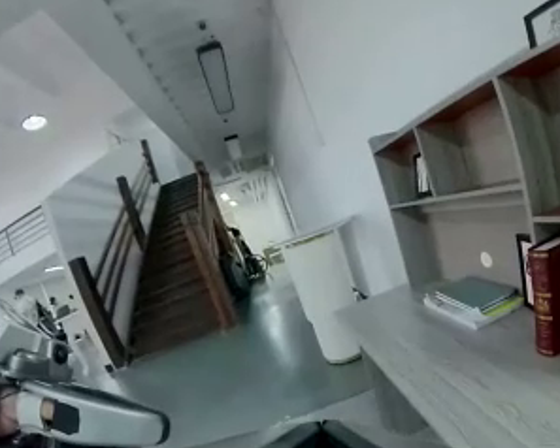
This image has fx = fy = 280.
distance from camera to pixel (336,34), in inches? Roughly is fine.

About 55 inches from the camera.

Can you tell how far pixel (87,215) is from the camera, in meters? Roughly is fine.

Around 3.62 meters.

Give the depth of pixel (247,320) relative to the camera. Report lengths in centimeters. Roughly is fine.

About 297 centimeters.

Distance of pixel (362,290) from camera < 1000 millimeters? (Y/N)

N

